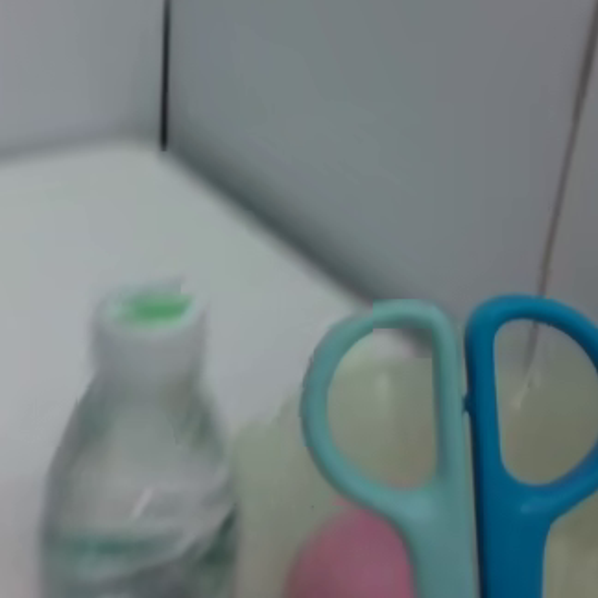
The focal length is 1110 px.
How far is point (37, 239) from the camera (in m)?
0.695
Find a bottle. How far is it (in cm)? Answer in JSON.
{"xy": [141, 508], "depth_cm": 31.1}
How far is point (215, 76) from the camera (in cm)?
79.9
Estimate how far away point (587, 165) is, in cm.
50.9
